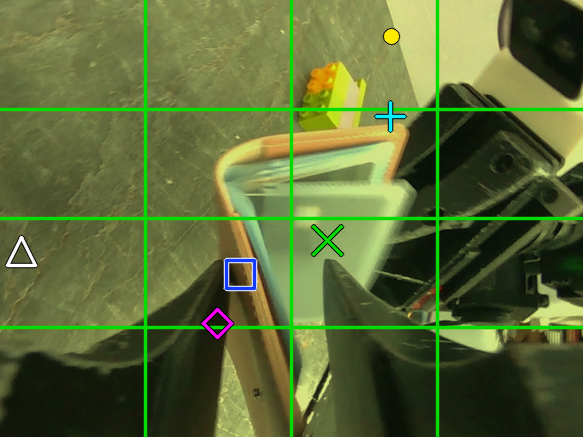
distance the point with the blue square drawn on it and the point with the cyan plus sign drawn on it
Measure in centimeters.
45.5
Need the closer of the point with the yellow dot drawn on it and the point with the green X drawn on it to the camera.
point with the green X drawn on it
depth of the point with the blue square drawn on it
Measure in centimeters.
12.2
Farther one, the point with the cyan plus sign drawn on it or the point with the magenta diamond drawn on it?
point with the cyan plus sign drawn on it
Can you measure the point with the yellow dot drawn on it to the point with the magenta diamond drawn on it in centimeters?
55.0
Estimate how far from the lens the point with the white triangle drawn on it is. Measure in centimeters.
17.4
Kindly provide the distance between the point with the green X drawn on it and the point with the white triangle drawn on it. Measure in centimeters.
14.0
